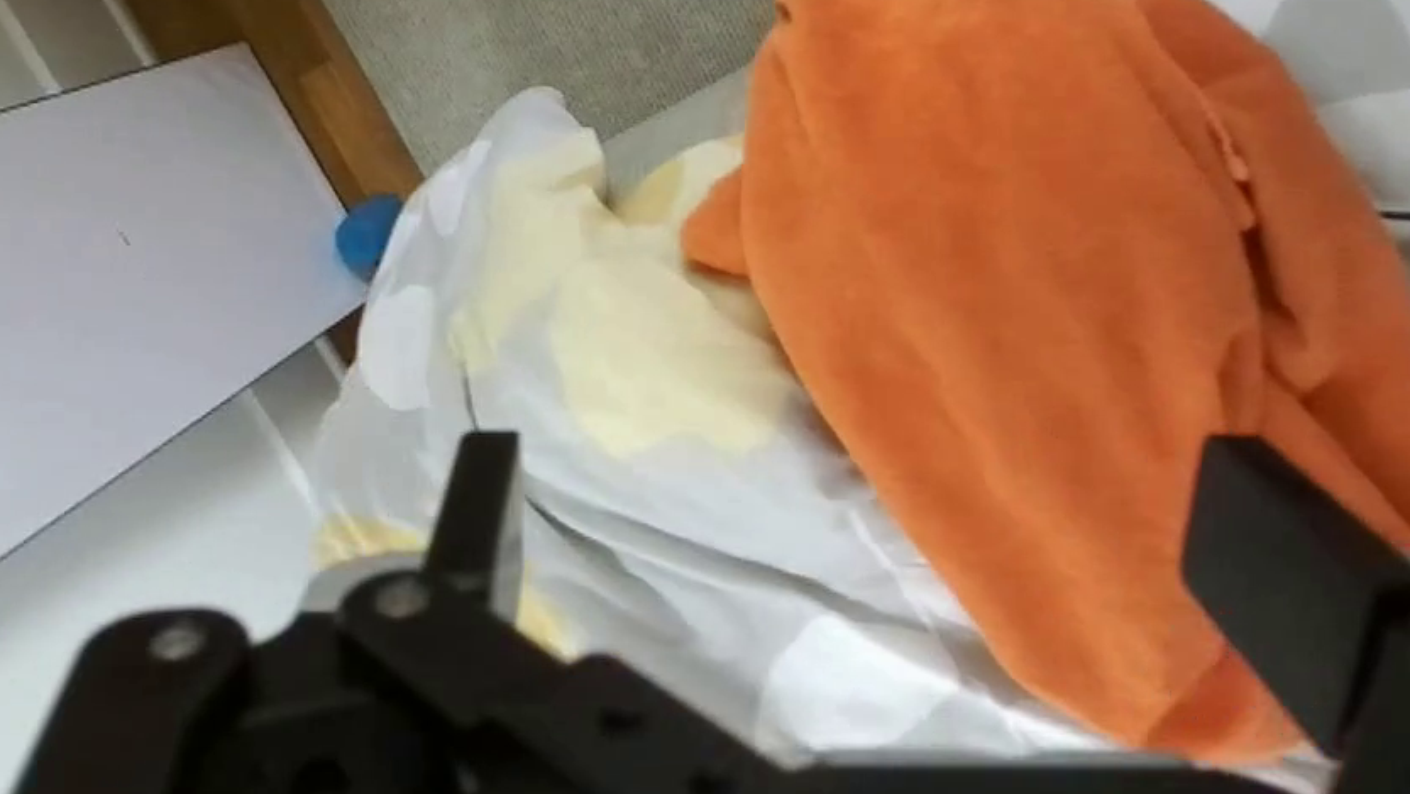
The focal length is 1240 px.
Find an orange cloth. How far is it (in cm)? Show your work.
Location: (1038, 219)
Endpoints: (872, 484), (1325, 137)
Size in the image = √((1325 - 872)² + (484 - 137)²) = 571 px
Real size ≈ 26.3 cm
Depth = focal length × real size / size in the image = 1240 × 26.3 / 571 = 57.1 cm
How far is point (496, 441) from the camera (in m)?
0.15
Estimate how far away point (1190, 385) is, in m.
0.56
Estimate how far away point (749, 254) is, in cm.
65.8
